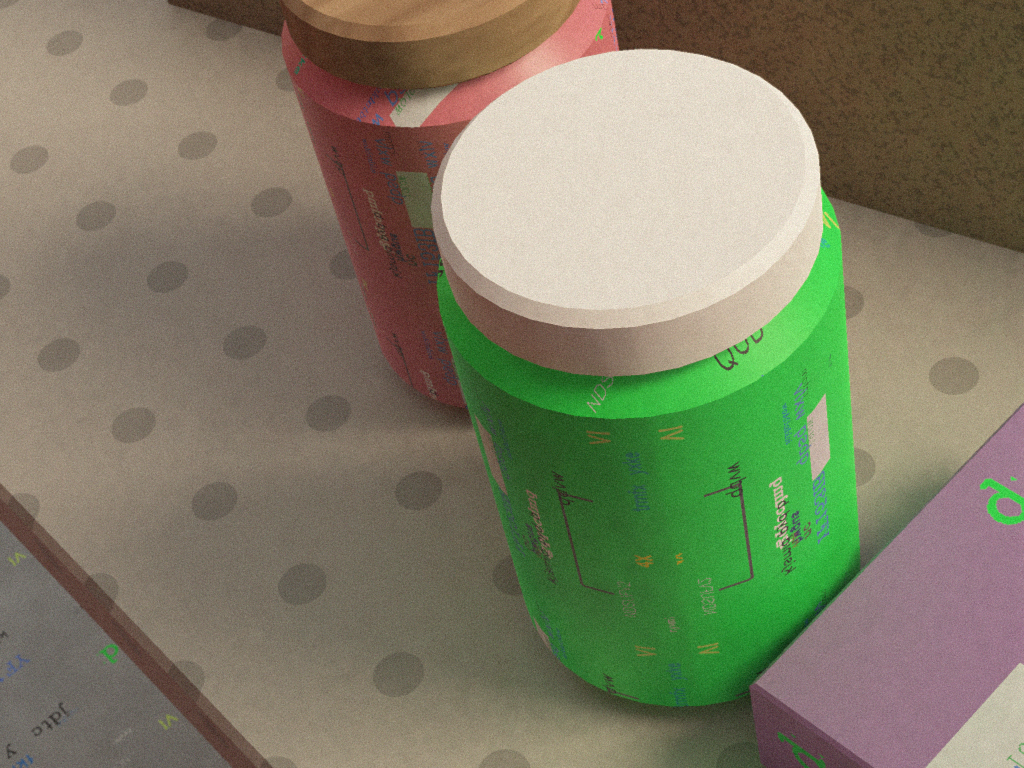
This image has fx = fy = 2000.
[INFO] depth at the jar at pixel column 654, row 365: 300 millimetres.
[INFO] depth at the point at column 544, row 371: 309 millimetres.
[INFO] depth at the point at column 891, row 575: 355 millimetres.
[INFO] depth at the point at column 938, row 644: 344 millimetres.
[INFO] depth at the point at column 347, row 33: 353 millimetres.
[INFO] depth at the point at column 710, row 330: 297 millimetres.
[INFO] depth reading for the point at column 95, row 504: 434 millimetres.
